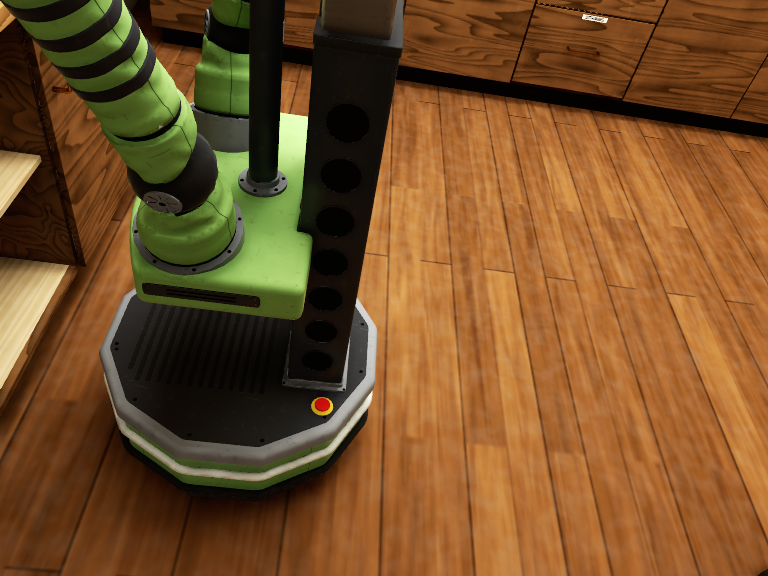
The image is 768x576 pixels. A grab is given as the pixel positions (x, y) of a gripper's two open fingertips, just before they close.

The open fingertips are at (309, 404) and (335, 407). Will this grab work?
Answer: Yes

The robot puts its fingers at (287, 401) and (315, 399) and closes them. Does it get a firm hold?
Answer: No

